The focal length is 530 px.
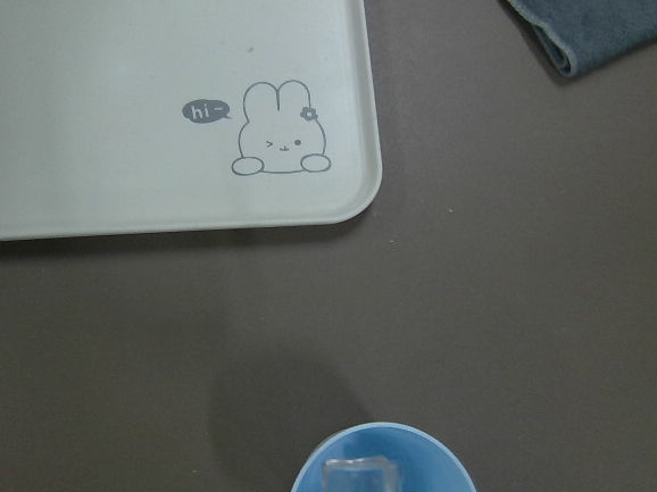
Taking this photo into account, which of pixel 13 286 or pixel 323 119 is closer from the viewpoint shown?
pixel 13 286

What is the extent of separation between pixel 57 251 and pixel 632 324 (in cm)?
33.6

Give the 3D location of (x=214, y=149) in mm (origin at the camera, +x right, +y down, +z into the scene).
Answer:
(-69, -58, 317)

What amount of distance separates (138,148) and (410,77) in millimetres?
177

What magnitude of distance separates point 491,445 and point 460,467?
9.0 centimetres

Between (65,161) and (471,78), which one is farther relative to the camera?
(471,78)

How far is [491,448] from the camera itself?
29.1cm

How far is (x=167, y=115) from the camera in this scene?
320mm

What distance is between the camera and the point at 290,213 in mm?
312

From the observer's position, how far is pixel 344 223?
0.315 metres

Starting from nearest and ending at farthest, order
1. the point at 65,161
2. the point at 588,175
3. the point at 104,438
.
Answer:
the point at 104,438 → the point at 65,161 → the point at 588,175

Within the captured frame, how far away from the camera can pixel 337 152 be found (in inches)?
12.77

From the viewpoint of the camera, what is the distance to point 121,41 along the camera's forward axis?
12.96 inches

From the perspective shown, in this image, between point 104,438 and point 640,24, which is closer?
point 104,438

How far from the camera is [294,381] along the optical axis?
0.950ft

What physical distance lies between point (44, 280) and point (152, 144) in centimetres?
9.8

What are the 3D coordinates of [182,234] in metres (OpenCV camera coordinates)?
(-0.084, -0.007, 0.304)

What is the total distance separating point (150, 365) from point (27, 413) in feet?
0.216

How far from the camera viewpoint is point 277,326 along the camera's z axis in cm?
29.6

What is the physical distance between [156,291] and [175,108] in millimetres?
113

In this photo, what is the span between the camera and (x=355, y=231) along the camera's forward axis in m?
0.314

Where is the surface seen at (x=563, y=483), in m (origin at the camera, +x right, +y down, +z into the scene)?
(0.128, 0.129, 0.290)

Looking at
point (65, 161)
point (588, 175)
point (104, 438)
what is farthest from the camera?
point (588, 175)
